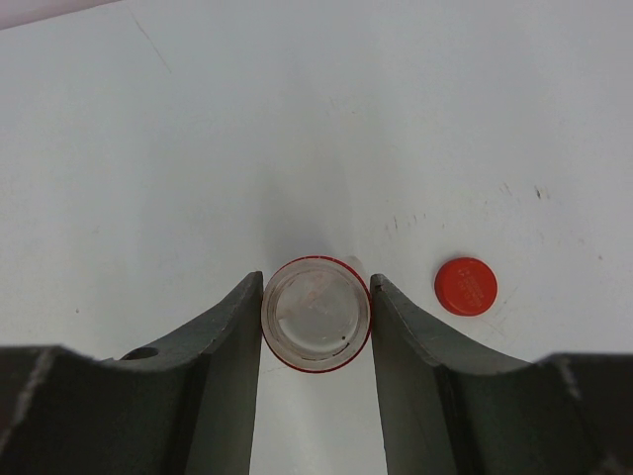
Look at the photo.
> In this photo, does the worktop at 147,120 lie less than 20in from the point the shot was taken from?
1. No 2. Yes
2
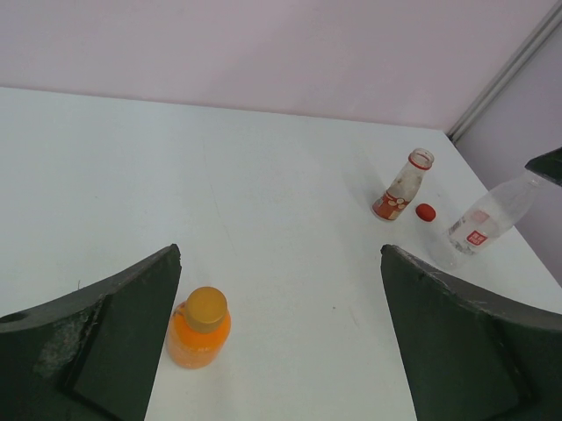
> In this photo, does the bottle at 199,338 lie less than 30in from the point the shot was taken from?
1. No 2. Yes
2
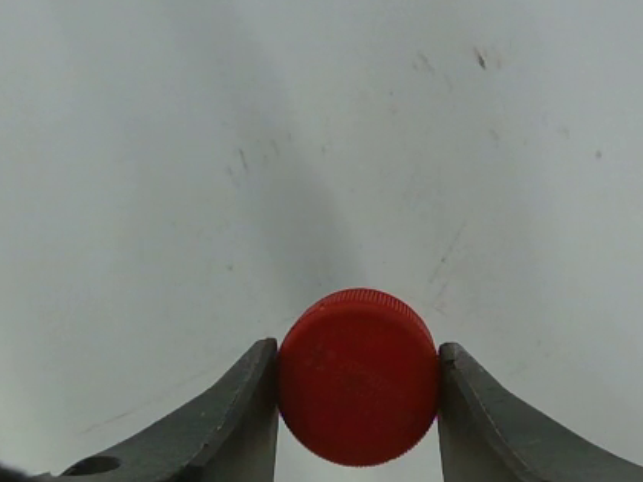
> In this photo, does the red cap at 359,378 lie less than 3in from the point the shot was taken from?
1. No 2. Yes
1
